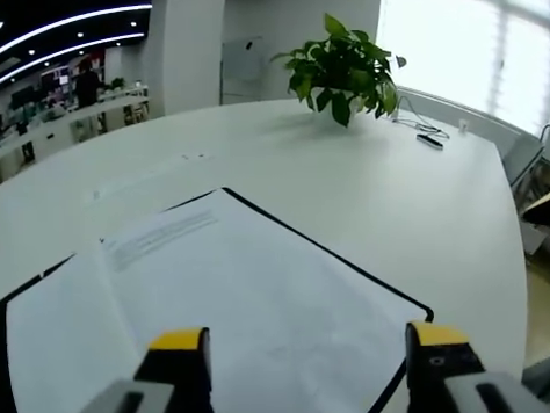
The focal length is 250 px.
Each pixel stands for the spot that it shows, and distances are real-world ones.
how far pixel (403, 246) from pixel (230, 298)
distance from pixel (403, 246) to pixel (230, 298) is roughly 7.8 inches
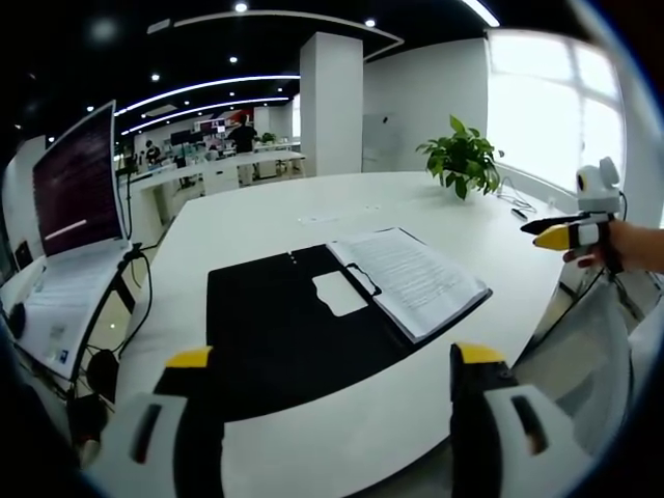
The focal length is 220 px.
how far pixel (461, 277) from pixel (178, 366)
distance from pixel (461, 277) to pixel (178, 366) is roughly 16.8 inches
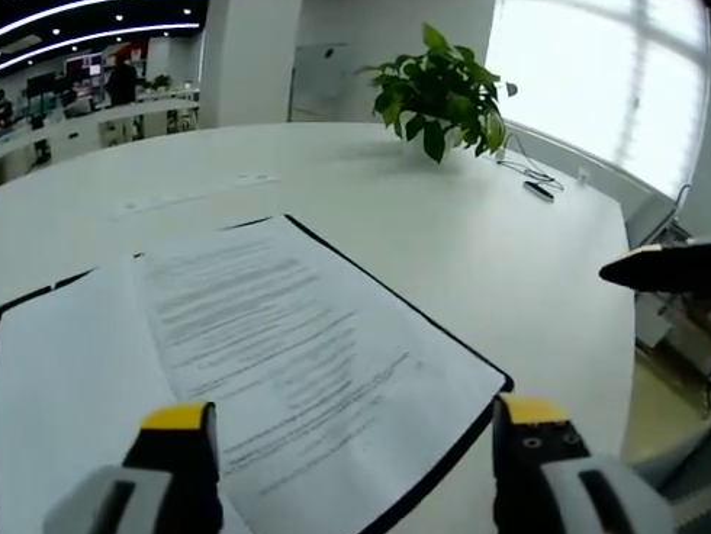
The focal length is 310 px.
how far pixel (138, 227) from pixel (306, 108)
distance from pixel (138, 227) to pixel (306, 108) is roughly 133.0 inches
